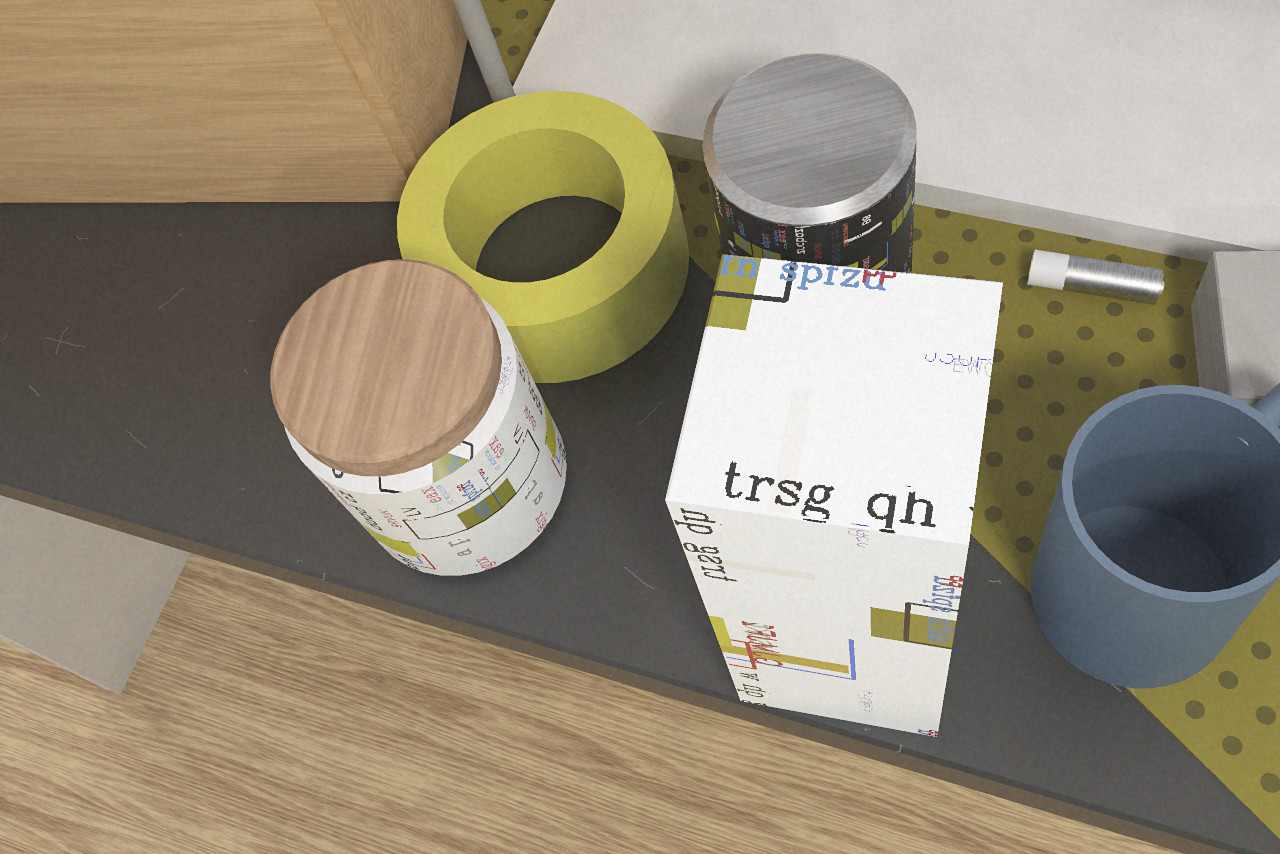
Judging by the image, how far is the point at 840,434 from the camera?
0.32 meters

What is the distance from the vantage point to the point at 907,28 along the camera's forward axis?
58.9cm

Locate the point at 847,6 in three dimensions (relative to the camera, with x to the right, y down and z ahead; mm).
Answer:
(94, -191, 600)

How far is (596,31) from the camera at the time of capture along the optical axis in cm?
61.8

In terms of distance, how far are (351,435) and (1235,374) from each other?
1.007 ft

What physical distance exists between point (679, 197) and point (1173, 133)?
8.15 inches

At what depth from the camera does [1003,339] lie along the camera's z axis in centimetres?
53.2

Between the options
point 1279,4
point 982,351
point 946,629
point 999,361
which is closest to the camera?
point 982,351

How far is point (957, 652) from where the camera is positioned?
48.1cm

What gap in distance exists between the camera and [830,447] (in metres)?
0.31

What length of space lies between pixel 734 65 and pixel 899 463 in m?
0.33

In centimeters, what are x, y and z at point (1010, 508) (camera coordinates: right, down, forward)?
(14.0, 3.1, 50.0)

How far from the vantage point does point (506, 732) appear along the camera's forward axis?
4.327 ft

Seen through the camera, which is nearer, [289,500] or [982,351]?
[982,351]

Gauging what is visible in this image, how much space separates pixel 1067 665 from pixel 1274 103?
9.91 inches

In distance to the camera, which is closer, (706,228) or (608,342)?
(608,342)

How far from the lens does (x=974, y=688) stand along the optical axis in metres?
0.47
